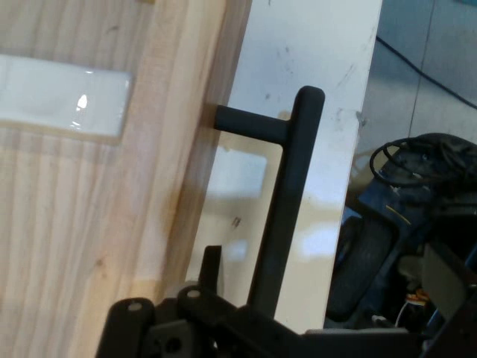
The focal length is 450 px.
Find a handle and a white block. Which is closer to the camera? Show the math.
Handle: pixel (287, 202), depth ≈ 22.6 cm
White block: pixel (63, 98), depth ≈ 27.5 cm
Comparison: 22.6 < 27.5
Closer: handle
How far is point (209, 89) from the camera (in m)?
0.201
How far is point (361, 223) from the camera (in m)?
0.714
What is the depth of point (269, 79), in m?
0.312
